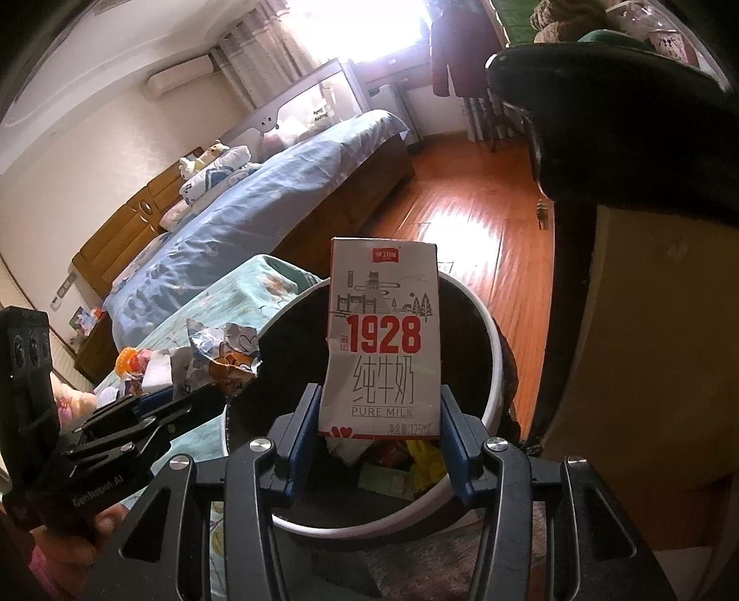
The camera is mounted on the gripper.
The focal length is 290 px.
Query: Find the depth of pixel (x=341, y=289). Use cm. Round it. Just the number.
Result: 11
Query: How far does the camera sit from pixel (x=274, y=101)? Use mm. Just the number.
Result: 1626
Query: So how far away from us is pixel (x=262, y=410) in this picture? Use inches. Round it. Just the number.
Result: 9
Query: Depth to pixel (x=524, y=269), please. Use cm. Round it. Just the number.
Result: 85
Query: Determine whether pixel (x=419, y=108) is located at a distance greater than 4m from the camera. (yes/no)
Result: no
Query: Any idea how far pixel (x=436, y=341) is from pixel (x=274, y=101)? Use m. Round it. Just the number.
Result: 2.40
